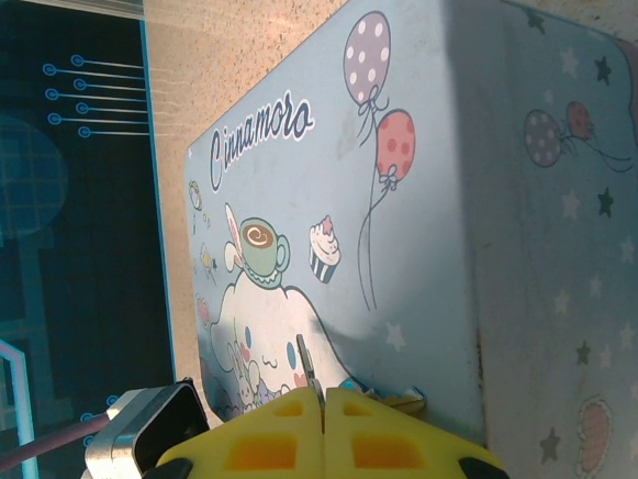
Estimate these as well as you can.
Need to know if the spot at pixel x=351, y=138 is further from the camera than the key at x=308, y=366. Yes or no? No.
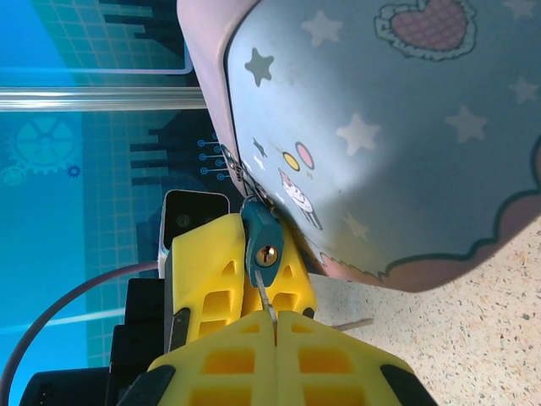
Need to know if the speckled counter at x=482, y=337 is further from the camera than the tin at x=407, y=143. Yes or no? Yes.
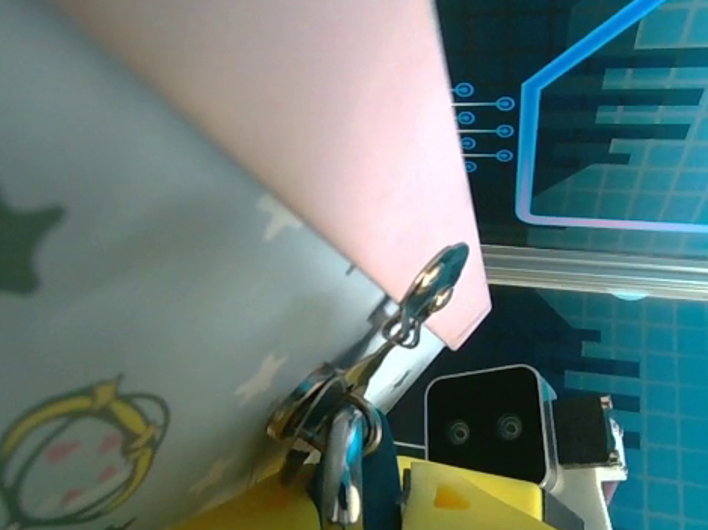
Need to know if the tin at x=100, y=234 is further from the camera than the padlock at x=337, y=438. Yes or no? No.
